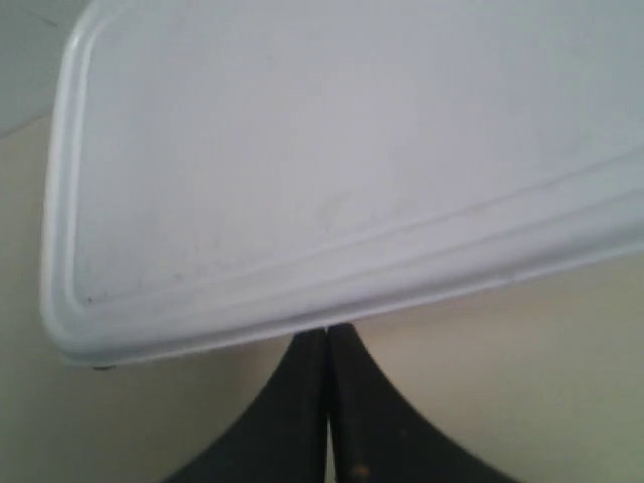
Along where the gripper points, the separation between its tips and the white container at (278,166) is 7.3 cm.
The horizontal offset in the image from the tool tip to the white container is 1.6 cm to the left.
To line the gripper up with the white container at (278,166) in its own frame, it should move 1.6 cm to the left and 3.1 cm up.
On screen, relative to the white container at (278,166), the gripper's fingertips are lower.
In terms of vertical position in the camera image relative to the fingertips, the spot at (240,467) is further down.
